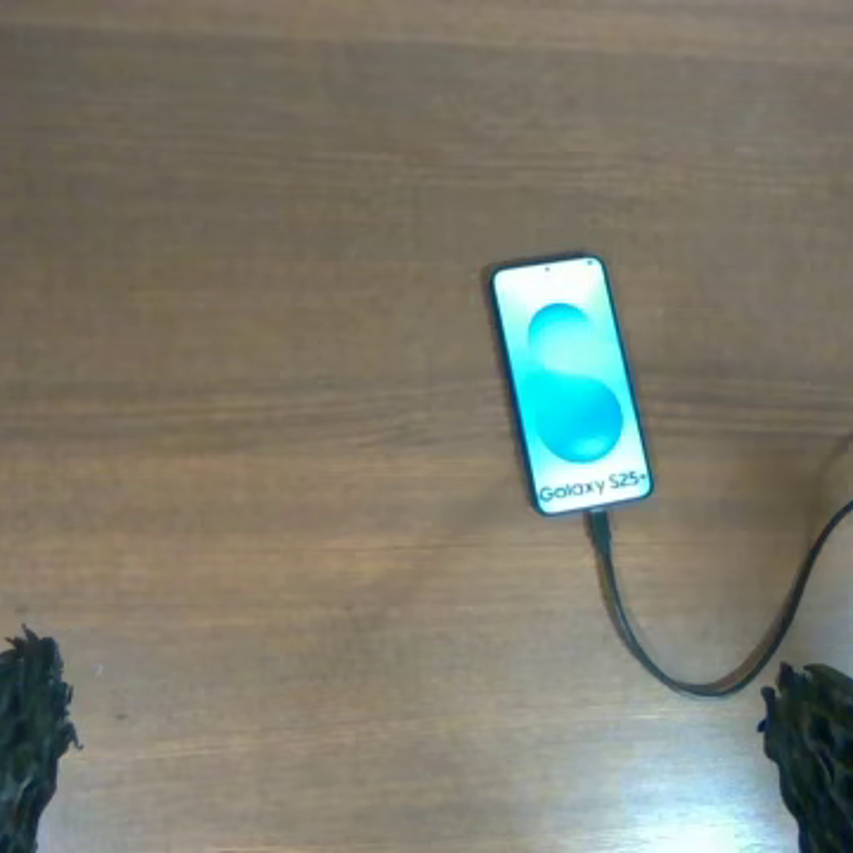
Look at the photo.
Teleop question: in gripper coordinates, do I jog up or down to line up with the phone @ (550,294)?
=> Down.
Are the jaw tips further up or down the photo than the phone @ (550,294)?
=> Down.
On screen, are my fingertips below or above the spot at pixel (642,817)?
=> Above.
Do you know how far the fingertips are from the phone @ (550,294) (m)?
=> 0.421 m.
